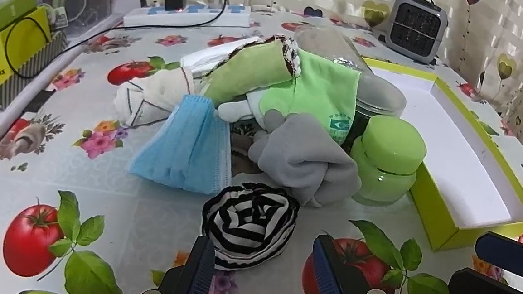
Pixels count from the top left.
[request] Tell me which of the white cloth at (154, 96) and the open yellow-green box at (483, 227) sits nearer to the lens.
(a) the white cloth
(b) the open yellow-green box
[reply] b
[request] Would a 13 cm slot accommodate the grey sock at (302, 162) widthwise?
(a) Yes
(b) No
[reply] a
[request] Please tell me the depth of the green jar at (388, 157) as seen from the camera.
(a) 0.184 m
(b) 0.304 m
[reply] a
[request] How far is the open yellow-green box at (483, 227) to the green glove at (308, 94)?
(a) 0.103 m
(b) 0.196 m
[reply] b
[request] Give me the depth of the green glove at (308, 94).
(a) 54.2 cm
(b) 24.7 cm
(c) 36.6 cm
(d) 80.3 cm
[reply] b
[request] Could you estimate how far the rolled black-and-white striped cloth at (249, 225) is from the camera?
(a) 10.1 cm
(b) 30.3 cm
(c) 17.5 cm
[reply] c
